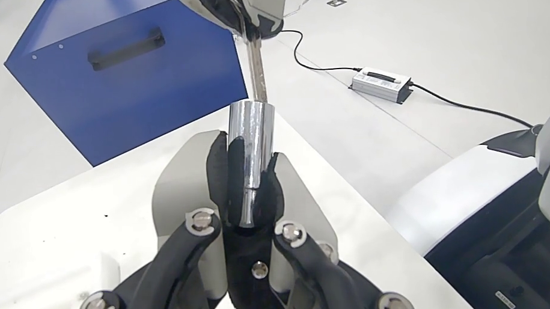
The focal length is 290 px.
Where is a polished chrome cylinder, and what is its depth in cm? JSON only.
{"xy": [252, 119], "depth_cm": 11.6}
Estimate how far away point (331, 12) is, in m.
2.220
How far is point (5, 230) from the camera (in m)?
0.502
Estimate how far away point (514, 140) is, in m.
0.710
